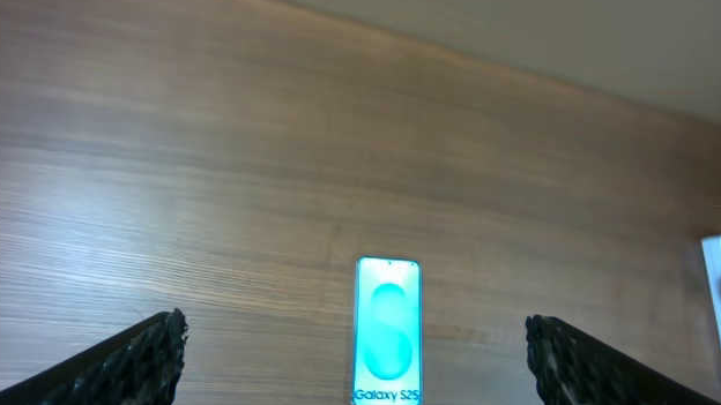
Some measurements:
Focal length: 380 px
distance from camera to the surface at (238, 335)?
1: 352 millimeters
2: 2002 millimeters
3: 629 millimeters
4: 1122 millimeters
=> 1
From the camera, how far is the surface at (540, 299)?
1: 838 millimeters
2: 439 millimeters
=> 2
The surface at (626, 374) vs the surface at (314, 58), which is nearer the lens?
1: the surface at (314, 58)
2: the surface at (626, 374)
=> 2
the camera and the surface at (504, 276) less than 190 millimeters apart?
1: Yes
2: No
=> 2
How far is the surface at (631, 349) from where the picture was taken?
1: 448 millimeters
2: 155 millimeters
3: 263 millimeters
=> 1
